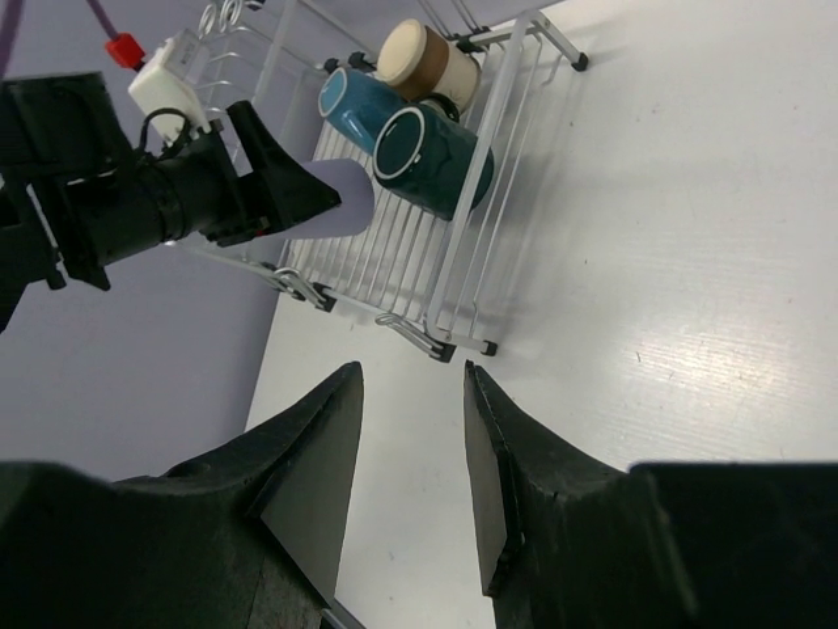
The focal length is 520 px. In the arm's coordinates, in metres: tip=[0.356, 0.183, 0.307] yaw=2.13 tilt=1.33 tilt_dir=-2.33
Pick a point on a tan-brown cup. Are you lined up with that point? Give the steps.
Tan-brown cup: at (426, 59)
Where the gripper would land if lowered straight down: (734, 445)
Offset right in the image ≈ -0.167 m
Offset up in the image ≈ 0.358 m
Image right, in the arm's axes = (cos(yaw), sin(yaw)) = (cos(2.13), sin(2.13)) = (-0.531, 0.848)
Image up, in the arm's axes = (-sin(yaw), cos(yaw)) = (-0.848, -0.531)
Move = offset right · image right + offset up · image up = -0.167 · (-0.531, 0.848) + 0.358 · (-0.848, -0.531) = (-0.215, -0.332) m
Target = tip + move = (0.356, 0.183) + (-0.215, -0.332) = (0.141, -0.149) m
Length of the move = √((-0.215)² + (-0.332)²) = 0.396 m
Lined up (within 0.02 m)? 0.396 ≥ 0.02, so no
